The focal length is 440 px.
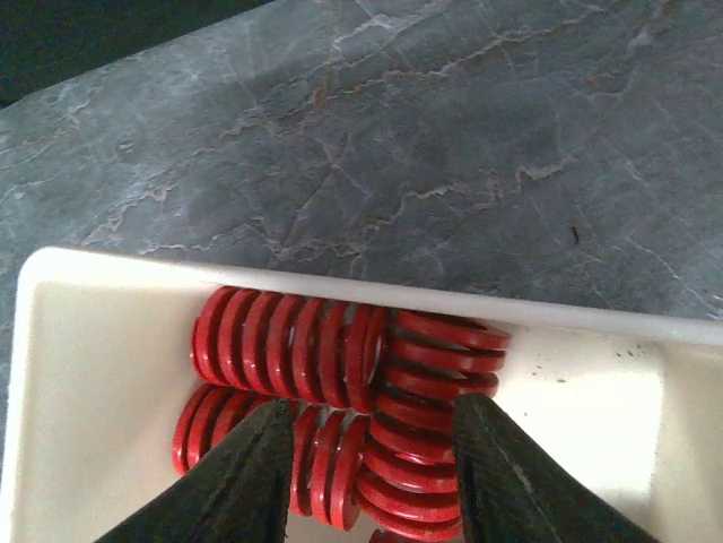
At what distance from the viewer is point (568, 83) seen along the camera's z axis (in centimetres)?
12.4

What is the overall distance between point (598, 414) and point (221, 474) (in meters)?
0.103

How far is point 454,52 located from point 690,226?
0.082 meters

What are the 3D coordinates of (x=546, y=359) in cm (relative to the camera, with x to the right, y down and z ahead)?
(5.3, 2.5, 12.2)

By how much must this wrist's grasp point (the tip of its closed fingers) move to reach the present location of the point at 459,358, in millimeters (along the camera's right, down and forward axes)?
(23, -12, 6)

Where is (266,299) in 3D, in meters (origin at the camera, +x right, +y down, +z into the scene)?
(-0.024, 0.008, 0.115)

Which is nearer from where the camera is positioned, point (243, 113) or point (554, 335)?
point (554, 335)

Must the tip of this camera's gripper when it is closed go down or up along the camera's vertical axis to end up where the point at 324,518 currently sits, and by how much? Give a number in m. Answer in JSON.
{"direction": "down", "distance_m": 0.032}

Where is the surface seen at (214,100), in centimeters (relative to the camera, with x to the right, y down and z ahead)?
(-5.1, -6.0, 15.4)

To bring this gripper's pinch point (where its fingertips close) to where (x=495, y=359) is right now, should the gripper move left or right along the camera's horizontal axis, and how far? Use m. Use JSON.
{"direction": "right", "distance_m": 0.032}

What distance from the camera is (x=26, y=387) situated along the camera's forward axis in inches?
3.40

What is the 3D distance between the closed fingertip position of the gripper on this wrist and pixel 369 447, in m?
0.017

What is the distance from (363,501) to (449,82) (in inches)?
4.72

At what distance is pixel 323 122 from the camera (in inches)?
5.63

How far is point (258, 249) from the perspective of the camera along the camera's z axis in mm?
149

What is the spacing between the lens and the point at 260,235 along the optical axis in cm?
14.9

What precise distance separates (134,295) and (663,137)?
14.3 cm

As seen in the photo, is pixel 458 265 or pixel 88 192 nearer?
pixel 458 265

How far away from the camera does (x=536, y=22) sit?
0.126m

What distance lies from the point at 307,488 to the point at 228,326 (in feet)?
0.154

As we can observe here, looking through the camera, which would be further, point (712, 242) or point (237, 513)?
point (712, 242)

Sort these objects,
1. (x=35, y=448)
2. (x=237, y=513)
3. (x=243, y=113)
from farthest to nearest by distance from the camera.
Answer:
(x=243, y=113) > (x=35, y=448) > (x=237, y=513)

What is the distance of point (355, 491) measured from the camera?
109mm

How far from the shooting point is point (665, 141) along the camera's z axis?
11.7 cm

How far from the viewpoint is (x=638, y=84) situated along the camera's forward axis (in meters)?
0.119

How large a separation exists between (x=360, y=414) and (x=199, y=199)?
9.4cm

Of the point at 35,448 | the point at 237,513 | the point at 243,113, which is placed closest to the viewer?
the point at 237,513
